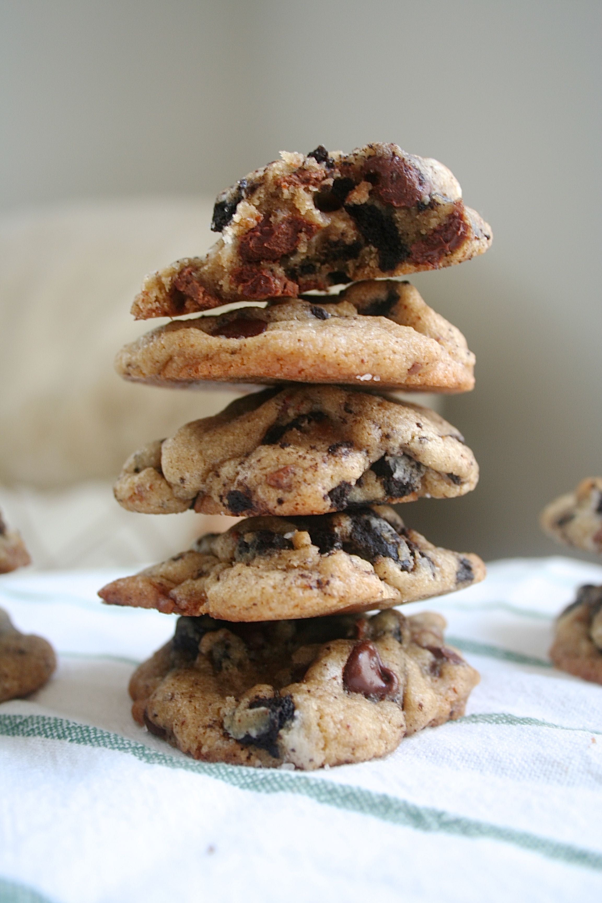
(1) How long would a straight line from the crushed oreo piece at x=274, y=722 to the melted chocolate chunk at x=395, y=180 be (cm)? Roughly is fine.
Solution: About 11 centimeters apart.
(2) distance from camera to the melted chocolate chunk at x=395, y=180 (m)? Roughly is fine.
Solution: Depth: 0.21 meters.
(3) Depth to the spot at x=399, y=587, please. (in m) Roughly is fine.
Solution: About 0.21 meters.
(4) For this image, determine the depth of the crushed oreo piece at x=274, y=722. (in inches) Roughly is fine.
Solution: Looks like 8 inches.
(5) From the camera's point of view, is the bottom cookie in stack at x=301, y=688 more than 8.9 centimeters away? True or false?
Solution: true
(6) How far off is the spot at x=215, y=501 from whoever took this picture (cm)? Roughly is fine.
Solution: Roughly 22 centimeters.
